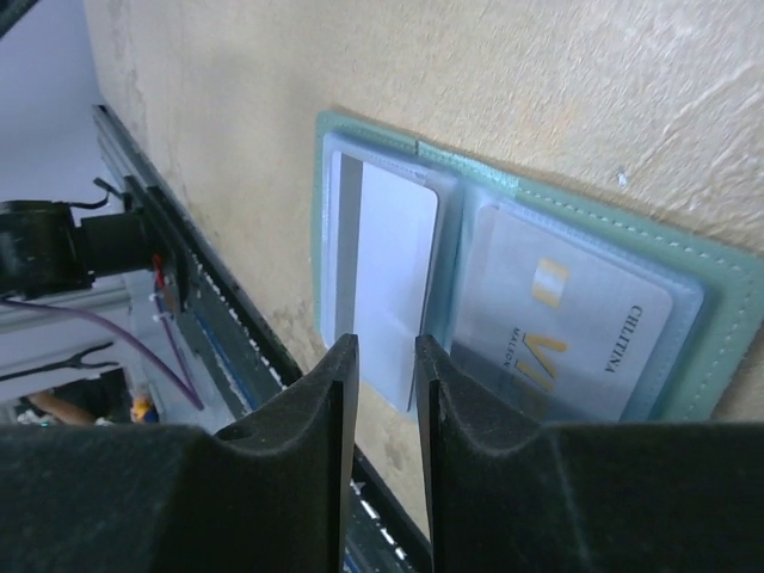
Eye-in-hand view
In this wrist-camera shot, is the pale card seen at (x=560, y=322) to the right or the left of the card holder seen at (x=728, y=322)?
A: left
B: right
A
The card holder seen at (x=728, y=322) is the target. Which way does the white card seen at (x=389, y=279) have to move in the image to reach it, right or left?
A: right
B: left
A
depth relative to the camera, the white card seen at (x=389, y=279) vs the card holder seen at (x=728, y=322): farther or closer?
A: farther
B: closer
A
